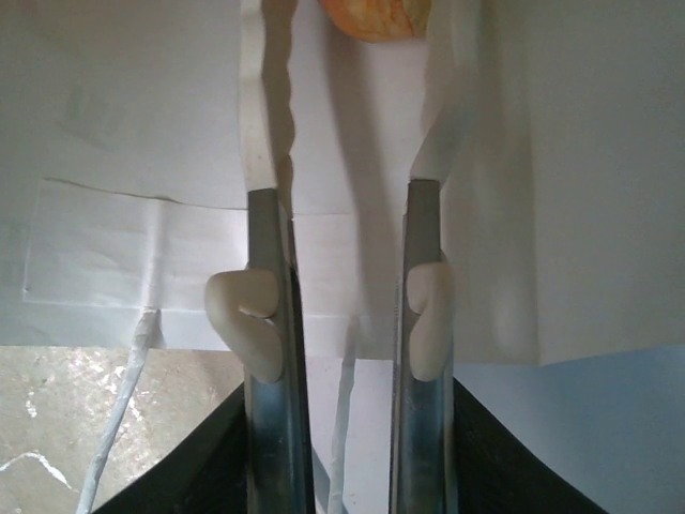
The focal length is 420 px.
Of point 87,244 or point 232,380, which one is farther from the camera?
point 232,380

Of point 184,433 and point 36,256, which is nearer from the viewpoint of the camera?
point 36,256

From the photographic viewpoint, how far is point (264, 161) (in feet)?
0.275

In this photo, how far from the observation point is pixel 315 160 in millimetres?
177

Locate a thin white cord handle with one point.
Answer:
(118, 412)

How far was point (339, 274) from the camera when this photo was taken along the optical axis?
0.616 ft

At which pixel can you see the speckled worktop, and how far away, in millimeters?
[64,391], 174 millimeters

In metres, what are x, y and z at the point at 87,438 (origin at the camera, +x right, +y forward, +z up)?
(-0.109, 0.177, -0.078)

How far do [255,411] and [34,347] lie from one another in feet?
0.488

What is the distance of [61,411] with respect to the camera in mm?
174

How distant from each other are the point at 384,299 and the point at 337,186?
5.5 cm

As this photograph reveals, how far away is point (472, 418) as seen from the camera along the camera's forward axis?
0.071m

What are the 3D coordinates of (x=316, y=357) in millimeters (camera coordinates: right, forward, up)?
(-12, 190, -46)

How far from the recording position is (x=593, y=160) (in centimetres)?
18.0

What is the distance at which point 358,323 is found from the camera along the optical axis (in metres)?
0.192

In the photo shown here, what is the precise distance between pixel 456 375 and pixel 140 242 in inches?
6.08

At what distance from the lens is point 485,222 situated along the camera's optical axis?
6.95 inches

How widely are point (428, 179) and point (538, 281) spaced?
126 mm
